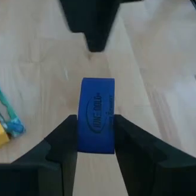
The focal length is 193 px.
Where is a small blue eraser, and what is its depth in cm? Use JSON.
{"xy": [96, 116], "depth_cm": 10.5}
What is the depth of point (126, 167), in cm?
8.4
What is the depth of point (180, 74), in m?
0.29
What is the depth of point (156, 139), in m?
0.07
